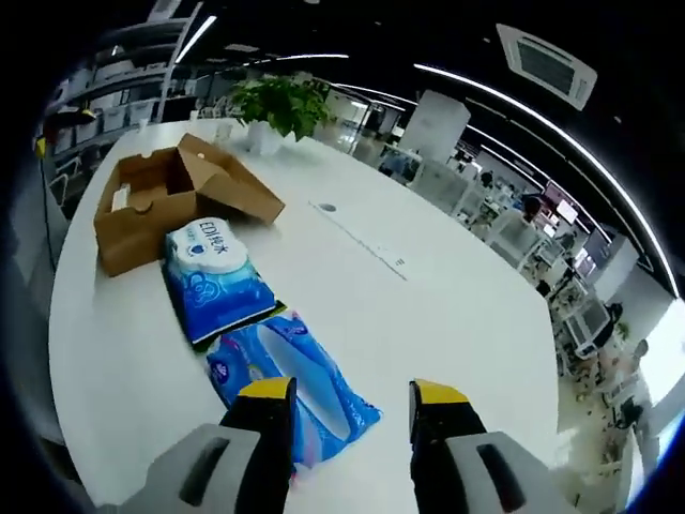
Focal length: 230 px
(1) What distance is the point at 291,154 from the camera at?
A) 0.785m
B) 3.052m
C) 1.547m
Solution: A)
(2) Measure the straight-line distance from the point at 291,154 to the point at 215,332.
A) 0.815m
B) 2.834m
C) 5.284m
D) 1.520m
Solution: A)
(3) Which is further off, the point at 215,332 or the point at 228,106?
A) the point at 215,332
B) the point at 228,106
Solution: B)
(4) Depth of the point at 431,145 from the viewer?
A) 4.769m
B) 3.094m
C) 2.008m
D) 7.350m
Solution: A)
(5) What's the distance from my viewpoint to the point at 417,358?
A) 0.086m
B) 0.153m
C) 0.271m
D) 0.480m
Solution: C)
(6) Guess how far the point at 511,291 is from the lens.
A) 1.352m
B) 2.103m
C) 0.870m
D) 0.559m
Solution: D)
